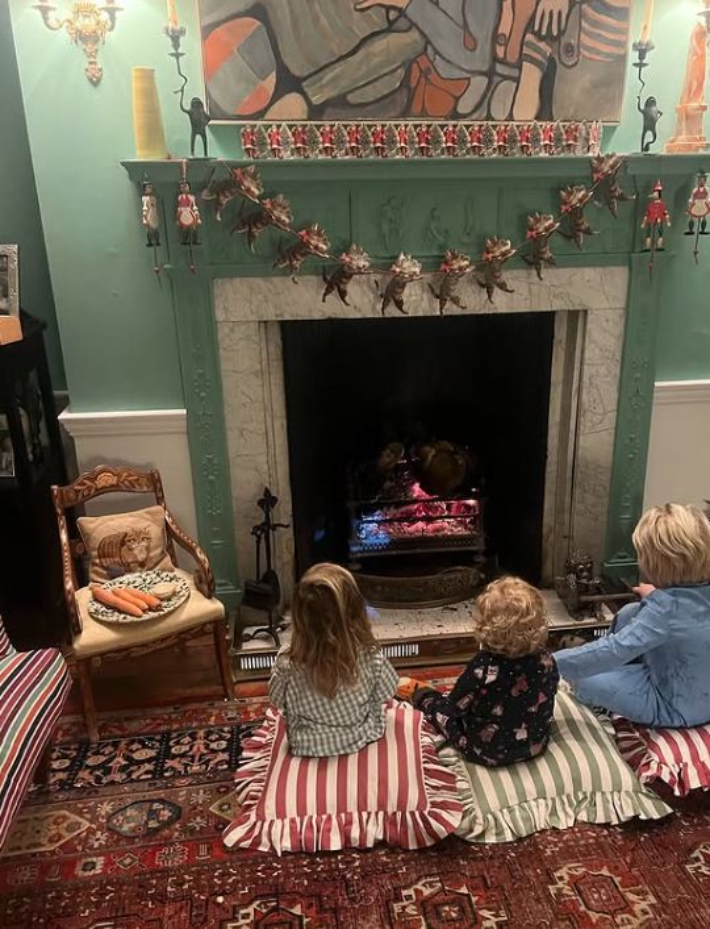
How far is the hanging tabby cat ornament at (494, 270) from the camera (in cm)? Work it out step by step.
Endpoints: (497, 236), (492, 303)
Real span ≈ 26.0 cm
Apparent span = sqrt((497 - 492)^2 + (303 - 236)^2) = 67 px
Focal length ≈ 730 px
Distance = focal length * real span / apparent span = 730 * 26.0 / 67 = 283.3 cm
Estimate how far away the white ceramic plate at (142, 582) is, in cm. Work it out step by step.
Endpoints: (87, 605), (190, 588)
Real span ≈ 38.0 cm
Apparent span = sqrt((190 - 87)^2 + (605 - 588)^2) = 104 px
Distance = focal length * real span / apparent span = 730 * 38.0 / 104 = 266.7 cm
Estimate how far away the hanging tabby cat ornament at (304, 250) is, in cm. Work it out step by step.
Endpoints: (274, 268), (326, 235)
Real span ≈ 23.1 cm
Apparent span = sqrt((326 - 274)^2 + (268 - 235)^2) = 62 px
Distance = focal length * real span / apparent span = 730 * 23.1 / 62 = 272.0 cm
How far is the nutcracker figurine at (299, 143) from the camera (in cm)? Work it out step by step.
Endpoints: (298, 125), (300, 157)
Real span ≈ 11.8 cm
Apparent span = sqrt((300 - 298)^2 + (157 - 125)^2) = 32 px
Distance = focal length * real span / apparent span = 730 * 11.8 / 32 = 269.2 cm
